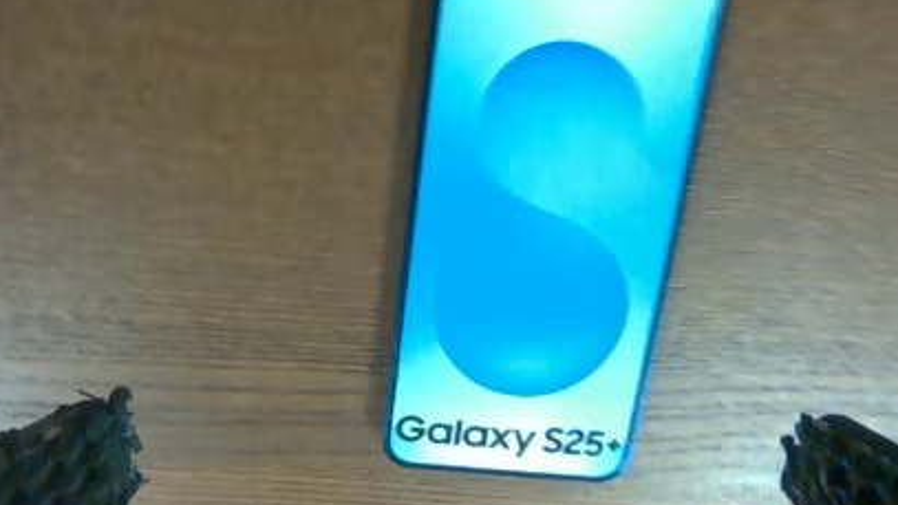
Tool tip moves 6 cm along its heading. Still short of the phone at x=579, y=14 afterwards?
Yes.
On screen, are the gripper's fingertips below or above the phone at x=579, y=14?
Below.
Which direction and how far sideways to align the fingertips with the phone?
3 cm right.
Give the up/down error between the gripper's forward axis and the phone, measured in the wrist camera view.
3 cm up.
